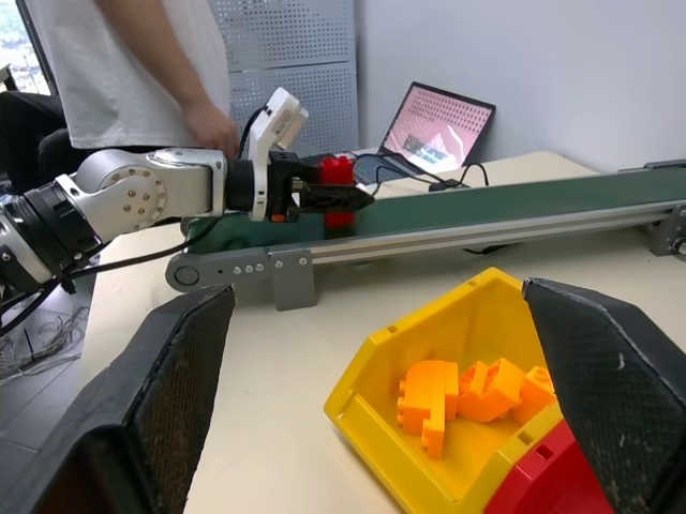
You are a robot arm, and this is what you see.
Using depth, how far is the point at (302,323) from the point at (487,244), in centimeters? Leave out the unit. 21.1
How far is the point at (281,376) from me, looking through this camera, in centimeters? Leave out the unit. 36.0
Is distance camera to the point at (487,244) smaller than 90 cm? yes
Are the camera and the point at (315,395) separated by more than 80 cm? no
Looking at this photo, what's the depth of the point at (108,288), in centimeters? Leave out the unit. 48.2
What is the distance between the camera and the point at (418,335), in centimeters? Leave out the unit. 29.9
